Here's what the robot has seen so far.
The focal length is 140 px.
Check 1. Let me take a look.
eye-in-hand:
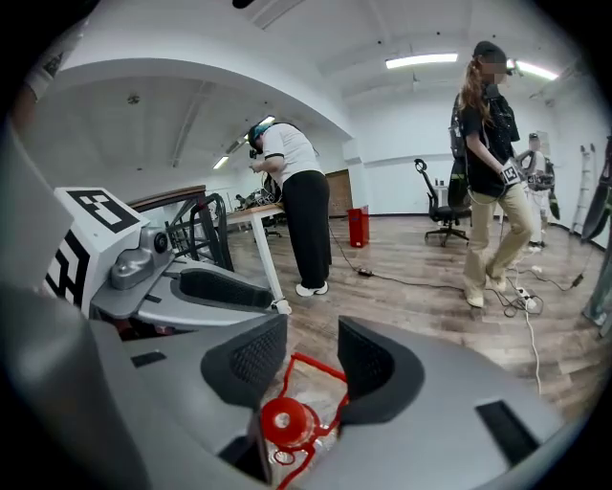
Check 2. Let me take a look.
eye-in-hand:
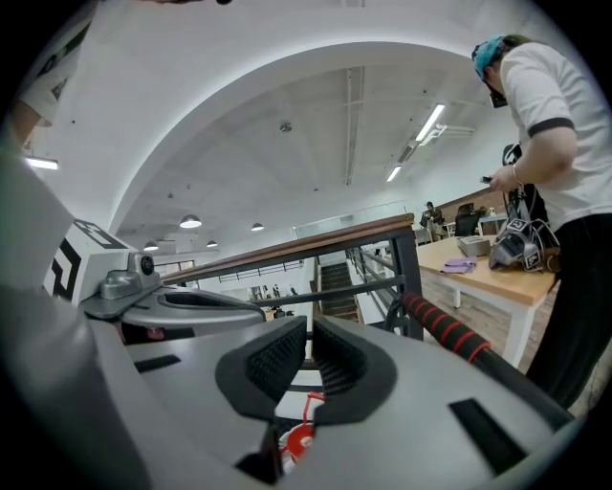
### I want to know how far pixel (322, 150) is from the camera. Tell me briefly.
3.62 metres.

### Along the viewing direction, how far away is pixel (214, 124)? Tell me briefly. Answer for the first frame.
About 2.89 metres.

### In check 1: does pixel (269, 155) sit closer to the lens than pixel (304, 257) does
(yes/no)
yes

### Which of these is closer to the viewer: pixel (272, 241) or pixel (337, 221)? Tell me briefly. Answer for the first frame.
Pixel (272, 241) is closest.

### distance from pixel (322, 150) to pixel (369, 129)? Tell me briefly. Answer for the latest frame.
The distance is about 1.37 metres.

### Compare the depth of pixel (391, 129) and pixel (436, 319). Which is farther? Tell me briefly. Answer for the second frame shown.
Pixel (391, 129) is farther.

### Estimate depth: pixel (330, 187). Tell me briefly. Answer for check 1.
Looks like 4.28 metres.

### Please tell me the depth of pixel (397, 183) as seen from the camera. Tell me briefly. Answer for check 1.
Close to 3.14 metres.

